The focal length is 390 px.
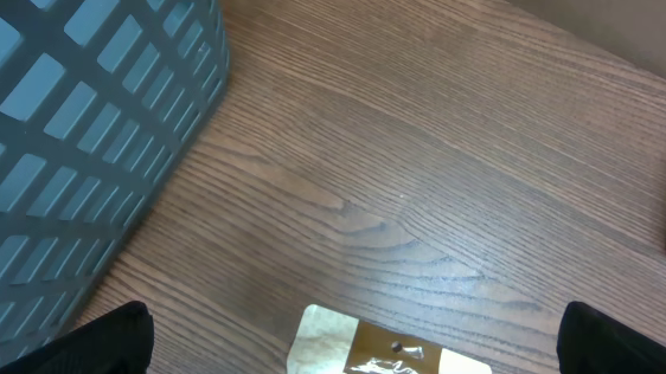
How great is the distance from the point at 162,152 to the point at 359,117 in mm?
164

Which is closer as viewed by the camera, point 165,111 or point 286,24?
point 165,111

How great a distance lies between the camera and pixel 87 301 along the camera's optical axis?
30.6 cm

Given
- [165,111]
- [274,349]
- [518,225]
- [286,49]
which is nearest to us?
[165,111]

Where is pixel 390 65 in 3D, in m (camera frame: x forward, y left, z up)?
(0.357, -0.054, 0.113)

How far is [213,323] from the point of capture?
1.008 feet

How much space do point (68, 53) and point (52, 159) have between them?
0.048m

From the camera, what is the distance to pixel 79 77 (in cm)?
17.1

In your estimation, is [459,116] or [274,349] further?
[459,116]

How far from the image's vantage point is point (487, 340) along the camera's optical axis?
1.006 feet

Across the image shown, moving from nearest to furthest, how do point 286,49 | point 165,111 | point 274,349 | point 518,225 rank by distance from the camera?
1. point 165,111
2. point 274,349
3. point 518,225
4. point 286,49

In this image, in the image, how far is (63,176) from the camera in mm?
189

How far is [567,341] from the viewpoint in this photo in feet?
0.292

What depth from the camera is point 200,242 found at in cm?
32.1

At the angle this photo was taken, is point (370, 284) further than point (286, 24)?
No

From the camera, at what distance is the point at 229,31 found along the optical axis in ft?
1.186

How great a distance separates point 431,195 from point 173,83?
217 mm

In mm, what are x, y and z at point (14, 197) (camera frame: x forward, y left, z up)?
(166, 134, -4)

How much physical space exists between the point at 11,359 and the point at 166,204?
0.456 feet

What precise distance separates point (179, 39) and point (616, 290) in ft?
1.269

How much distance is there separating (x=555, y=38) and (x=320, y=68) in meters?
0.232

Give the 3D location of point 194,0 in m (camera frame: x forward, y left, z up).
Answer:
(0.230, 0.081, 0.110)

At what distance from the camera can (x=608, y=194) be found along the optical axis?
33.3 cm
